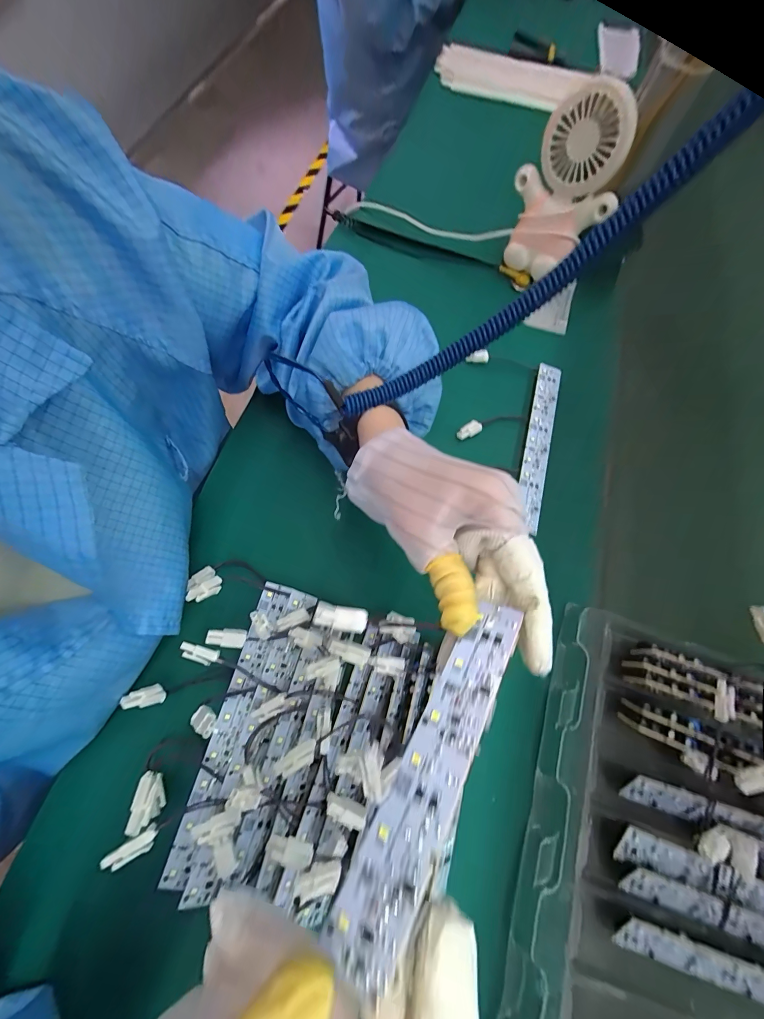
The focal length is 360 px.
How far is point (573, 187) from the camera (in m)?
0.332
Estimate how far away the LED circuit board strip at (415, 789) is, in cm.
13.5
